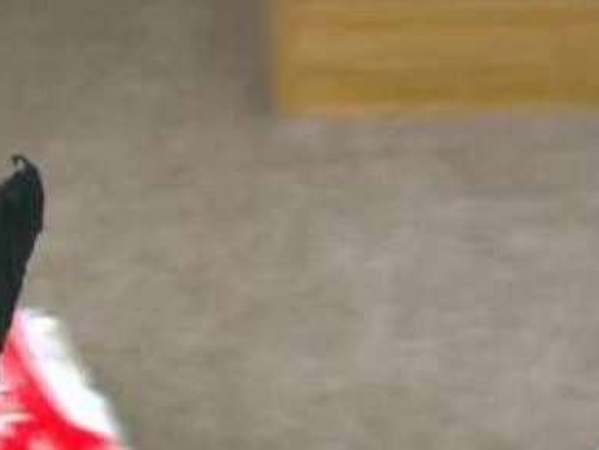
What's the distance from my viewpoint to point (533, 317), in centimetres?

about 55.3 centimeters

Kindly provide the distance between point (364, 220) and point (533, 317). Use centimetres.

about 14.3 centimeters

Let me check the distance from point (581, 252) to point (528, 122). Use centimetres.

about 13.9 centimeters

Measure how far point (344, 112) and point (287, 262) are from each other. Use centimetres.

about 16.5 centimeters

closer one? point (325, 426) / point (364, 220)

point (325, 426)

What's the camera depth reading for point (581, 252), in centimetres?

about 60.0 centimeters

